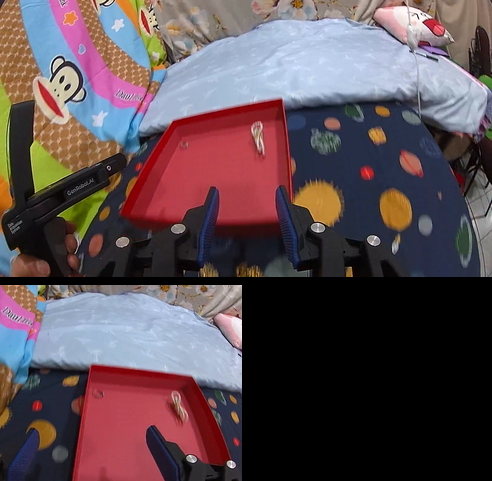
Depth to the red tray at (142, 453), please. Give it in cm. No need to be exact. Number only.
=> 23
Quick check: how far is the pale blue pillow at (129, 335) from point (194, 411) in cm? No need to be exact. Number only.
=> 32
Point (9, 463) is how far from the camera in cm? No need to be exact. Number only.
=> 6
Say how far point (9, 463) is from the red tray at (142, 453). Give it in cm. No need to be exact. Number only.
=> 21
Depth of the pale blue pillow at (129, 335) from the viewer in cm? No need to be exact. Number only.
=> 51
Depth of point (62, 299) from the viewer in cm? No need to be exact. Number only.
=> 73
